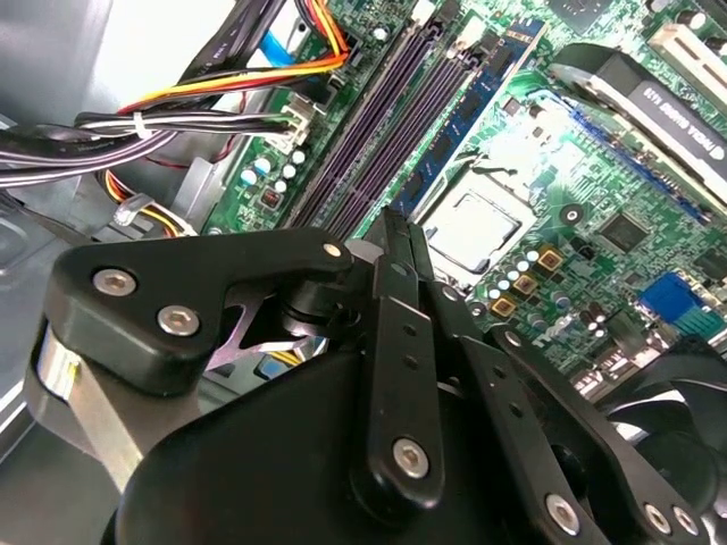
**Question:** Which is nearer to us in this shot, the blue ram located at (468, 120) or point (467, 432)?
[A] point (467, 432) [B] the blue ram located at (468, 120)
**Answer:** [A]

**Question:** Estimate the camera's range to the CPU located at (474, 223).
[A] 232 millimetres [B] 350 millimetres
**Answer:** [A]

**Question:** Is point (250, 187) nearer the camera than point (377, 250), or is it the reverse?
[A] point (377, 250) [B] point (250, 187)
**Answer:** [A]

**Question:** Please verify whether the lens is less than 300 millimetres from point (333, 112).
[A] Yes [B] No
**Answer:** [A]

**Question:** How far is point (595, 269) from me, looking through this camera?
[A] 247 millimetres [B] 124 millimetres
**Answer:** [A]

